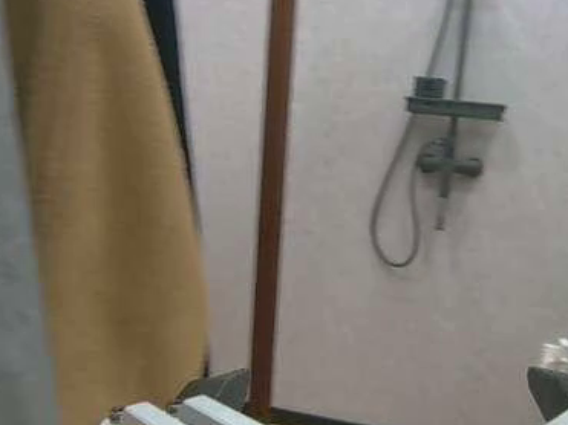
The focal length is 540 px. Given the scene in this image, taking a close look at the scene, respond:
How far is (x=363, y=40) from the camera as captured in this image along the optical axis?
1.688 meters

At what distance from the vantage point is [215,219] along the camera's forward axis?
6.222 ft

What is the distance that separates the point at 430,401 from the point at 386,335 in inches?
10.54

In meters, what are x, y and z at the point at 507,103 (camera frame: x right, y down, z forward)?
(0.676, -0.331, 1.569)

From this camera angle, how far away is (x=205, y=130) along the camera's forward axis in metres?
1.875

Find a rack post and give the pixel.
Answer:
(277, 142)

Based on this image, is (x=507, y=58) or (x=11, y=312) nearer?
(x=11, y=312)

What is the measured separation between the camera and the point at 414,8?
1629mm

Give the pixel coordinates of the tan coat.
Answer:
[98,205]

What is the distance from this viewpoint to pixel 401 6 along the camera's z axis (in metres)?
1.641

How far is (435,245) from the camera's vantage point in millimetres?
1676

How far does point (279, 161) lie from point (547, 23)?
3.277 ft

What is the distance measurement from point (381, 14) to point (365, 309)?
0.947 metres

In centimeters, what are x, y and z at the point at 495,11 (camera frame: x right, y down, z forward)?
(63.0, -60.0, 155.7)

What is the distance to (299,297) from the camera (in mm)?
1838

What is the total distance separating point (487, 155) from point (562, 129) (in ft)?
0.750

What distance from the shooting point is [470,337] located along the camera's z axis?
5.465 ft
